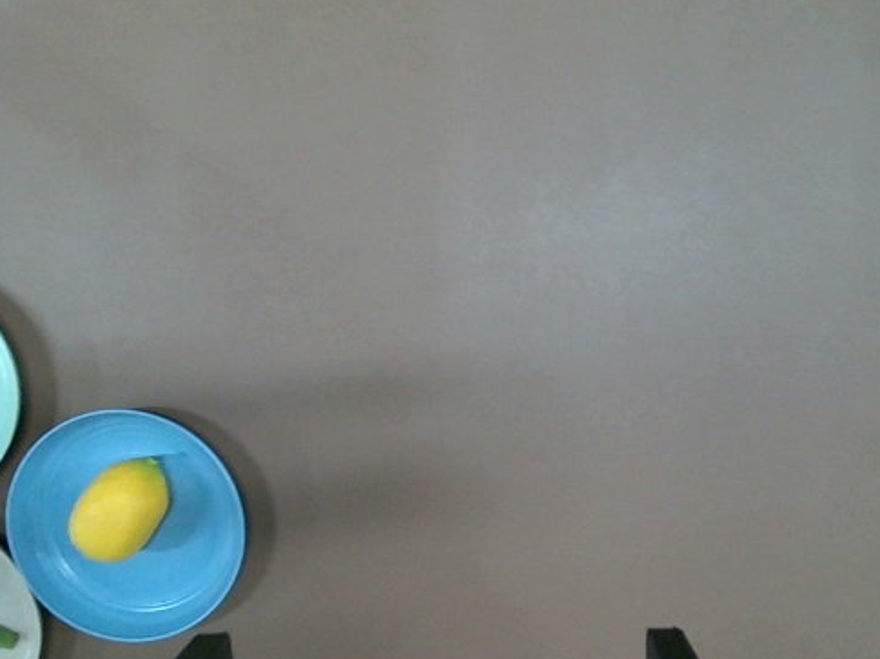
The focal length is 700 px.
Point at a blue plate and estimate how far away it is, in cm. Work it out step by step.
Location: (195, 563)
Edges: (6, 525), (245, 525)
Size in pixels = 245 - 6 = 239 px
Physical size ≈ 20.0 cm
Depth = focal length * physical size / size in pixels = 700 * 20.0 / 239 = 58.6 cm
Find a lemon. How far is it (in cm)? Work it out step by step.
Location: (118, 507)
Edges: (93, 481), (150, 538)
Size in pixels = sqrt((150 - 93)^2 + (538 - 481)^2) = 81 px
Physical size ≈ 6.1 cm
Depth = focal length * physical size / size in pixels = 700 * 6.1 / 81 = 52.7 cm
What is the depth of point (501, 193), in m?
0.550
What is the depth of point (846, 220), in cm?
54.6
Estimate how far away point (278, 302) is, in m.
0.566
